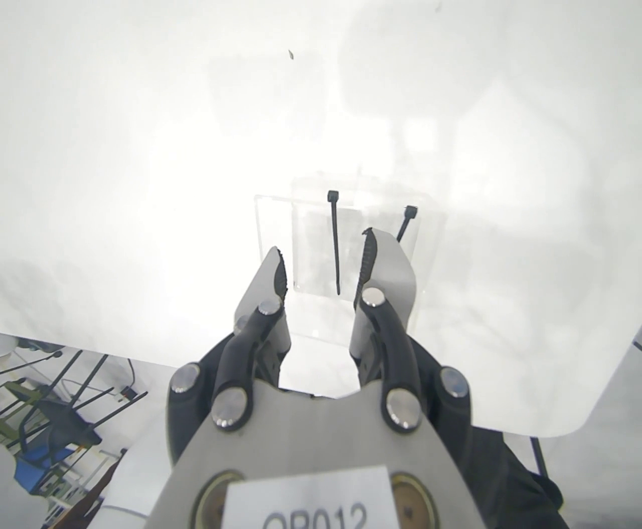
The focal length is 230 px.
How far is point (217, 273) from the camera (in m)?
0.206
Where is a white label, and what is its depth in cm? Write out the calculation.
Position in the image: (355, 498)
Opposite edges: (226, 497), (392, 497)
Span in pixels = 392 - 226 = 166 px
Physical span ≈ 3.3 cm
Distance = focal length × physical span / span in pixels = 230 × 3.3 / 166 = 4.6 cm
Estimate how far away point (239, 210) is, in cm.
17.2
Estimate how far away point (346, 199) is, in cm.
14.7
